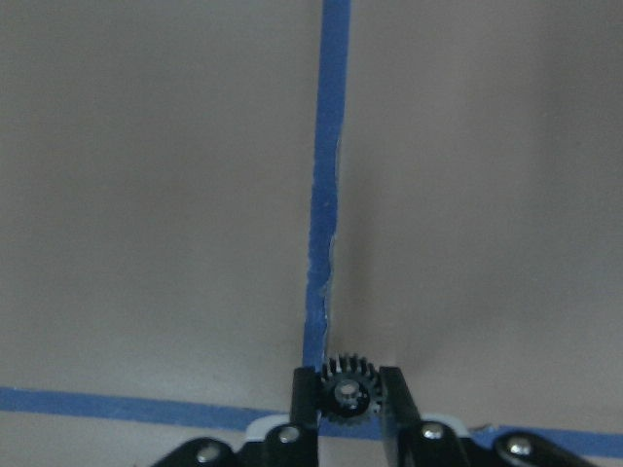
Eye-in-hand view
<question>Taking depth into account, what's the distance between the spot at pixel (85, 69) and the spot at pixel (115, 451)? Roughly is fine.</question>
<answer>Approximately 152 millimetres.</answer>
<question>Compute the depth of the spot at pixel (428, 196) in camera coordinates. Roughly is fine.</question>
<answer>Approximately 167 millimetres.</answer>
<question>Depth estimate for the spot at pixel (85, 69), please. Roughly is fine.</question>
<answer>Approximately 170 millimetres.</answer>
<question>Depth reading at the spot at pixel (107, 353)? Roughly is fine.</question>
<answer>Approximately 181 millimetres.</answer>
<question>Checking: how far is the spot at pixel (542, 236) from my camera right now? Roughly is fine.</question>
<answer>Approximately 167 millimetres.</answer>
<question>What distance is there between the spot at pixel (107, 353) and the spot at pixel (428, 196)? Roughly is fine.</question>
<answer>Approximately 140 millimetres.</answer>
